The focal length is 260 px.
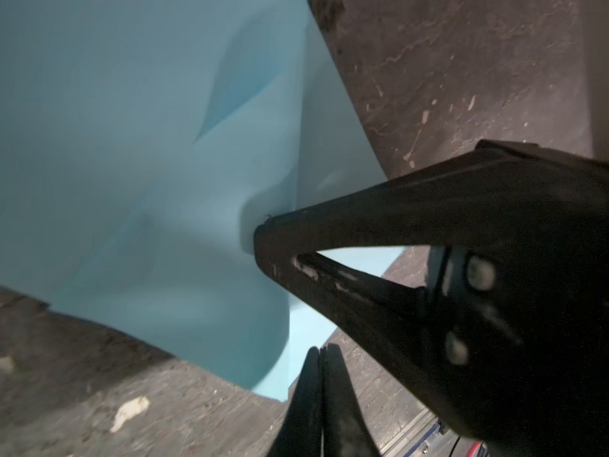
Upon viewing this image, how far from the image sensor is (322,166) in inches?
3.69

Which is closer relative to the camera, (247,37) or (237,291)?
(247,37)

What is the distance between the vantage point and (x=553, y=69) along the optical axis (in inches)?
6.05

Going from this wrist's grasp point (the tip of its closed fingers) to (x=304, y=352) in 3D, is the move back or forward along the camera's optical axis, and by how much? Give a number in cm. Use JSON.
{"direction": "forward", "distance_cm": 3.4}

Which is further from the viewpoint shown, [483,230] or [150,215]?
[150,215]

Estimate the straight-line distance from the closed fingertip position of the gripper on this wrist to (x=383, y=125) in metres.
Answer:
0.090

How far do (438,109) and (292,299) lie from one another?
105mm

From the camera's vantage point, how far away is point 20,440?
80 mm

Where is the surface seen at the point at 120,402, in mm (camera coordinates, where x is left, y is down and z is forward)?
(59, 53, 90)

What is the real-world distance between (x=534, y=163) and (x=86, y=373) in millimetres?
129

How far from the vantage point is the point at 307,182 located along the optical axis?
0.306 ft

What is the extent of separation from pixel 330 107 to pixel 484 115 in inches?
4.13

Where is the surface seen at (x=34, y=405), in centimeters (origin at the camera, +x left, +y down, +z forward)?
(7.3, 4.5, 7.8)

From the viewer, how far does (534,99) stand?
155 mm

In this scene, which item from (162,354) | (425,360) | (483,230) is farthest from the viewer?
(162,354)

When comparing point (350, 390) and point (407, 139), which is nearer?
point (350, 390)

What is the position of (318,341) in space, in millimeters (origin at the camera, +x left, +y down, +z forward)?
(-7, 53, 133)

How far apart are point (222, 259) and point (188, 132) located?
0.039 metres

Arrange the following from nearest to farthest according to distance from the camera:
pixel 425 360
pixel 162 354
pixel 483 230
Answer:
pixel 483 230, pixel 425 360, pixel 162 354

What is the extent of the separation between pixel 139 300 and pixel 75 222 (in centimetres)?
2.6

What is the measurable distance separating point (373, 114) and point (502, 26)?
88mm

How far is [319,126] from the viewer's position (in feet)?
0.285

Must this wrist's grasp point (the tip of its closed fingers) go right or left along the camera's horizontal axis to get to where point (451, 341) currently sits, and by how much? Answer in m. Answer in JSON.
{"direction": "right", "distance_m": 0.031}

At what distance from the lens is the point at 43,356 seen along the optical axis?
0.074 m

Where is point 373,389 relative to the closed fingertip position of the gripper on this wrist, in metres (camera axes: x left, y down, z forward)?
(-0.045, 0.063, 0.093)

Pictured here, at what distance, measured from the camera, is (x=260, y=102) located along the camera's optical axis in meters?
0.075

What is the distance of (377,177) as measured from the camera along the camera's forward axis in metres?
0.109
